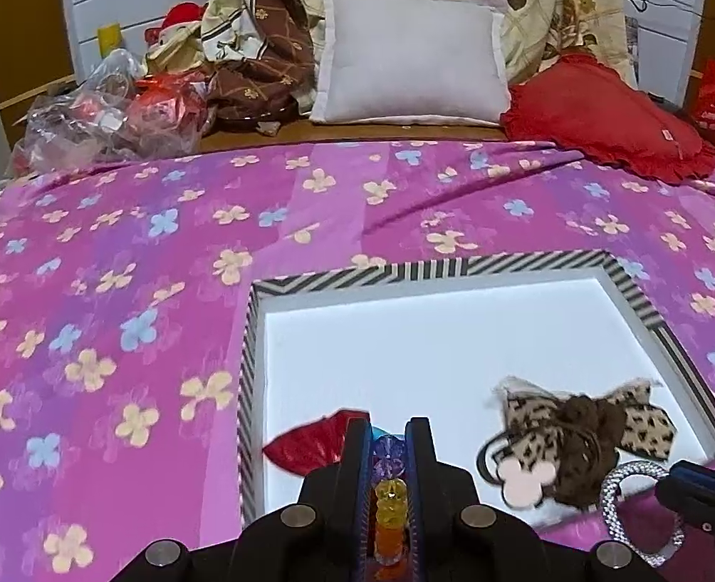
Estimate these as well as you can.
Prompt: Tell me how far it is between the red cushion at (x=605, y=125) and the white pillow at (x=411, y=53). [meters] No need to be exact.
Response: 0.40 m.

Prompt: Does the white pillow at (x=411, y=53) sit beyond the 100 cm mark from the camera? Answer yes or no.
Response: No.

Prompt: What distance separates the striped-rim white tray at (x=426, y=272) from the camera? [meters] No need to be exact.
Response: 0.36 m.

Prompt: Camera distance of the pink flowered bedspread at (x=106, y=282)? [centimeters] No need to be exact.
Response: 42 cm.

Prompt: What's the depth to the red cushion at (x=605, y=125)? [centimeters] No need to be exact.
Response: 62 cm.

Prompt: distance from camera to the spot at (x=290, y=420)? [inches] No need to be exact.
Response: 11 in.

